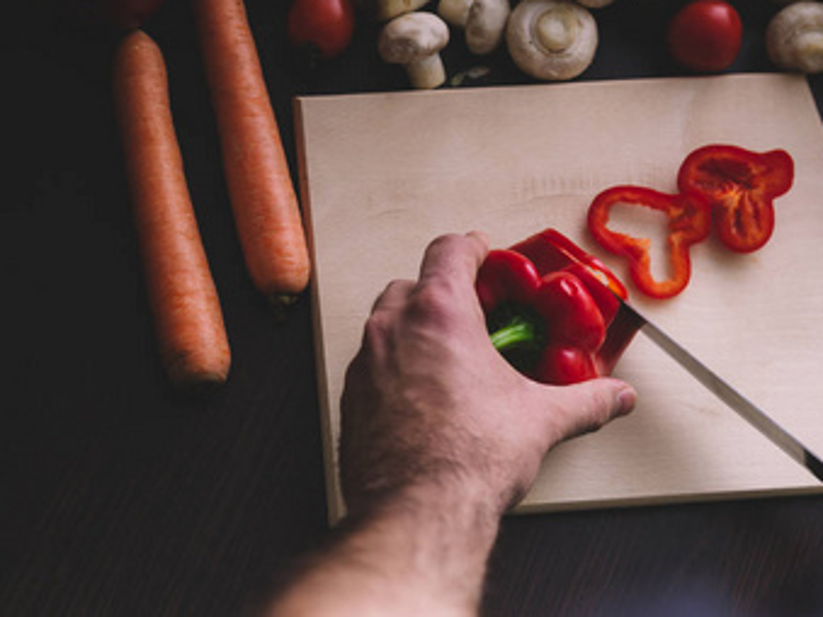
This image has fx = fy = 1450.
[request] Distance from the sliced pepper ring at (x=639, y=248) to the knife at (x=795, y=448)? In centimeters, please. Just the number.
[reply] 12.9
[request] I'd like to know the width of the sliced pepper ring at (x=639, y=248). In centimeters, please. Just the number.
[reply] 5.7
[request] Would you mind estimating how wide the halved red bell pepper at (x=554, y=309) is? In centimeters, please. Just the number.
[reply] 8.1
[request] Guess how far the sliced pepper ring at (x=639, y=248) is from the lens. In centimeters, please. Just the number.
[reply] 75.1
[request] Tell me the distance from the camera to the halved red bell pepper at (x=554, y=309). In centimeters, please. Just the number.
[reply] 69.1
